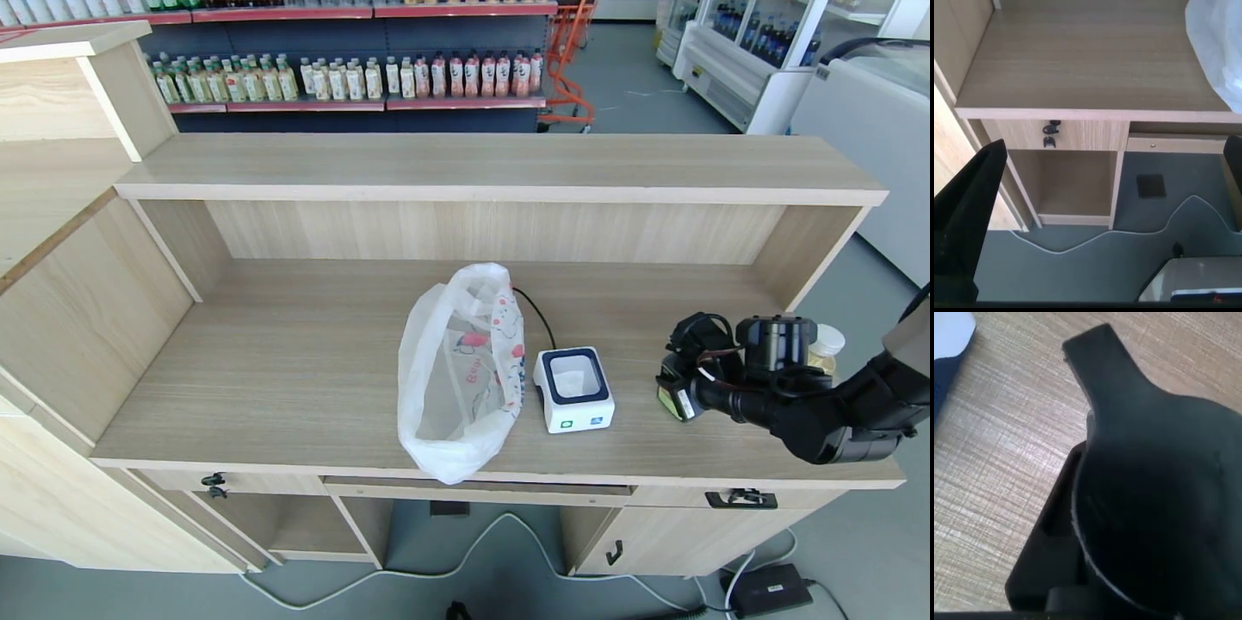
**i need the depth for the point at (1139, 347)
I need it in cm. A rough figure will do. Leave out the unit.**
19

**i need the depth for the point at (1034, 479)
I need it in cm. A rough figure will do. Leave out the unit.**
17

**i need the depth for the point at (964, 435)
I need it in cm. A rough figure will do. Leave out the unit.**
16

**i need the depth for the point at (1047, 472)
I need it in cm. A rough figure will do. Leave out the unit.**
17

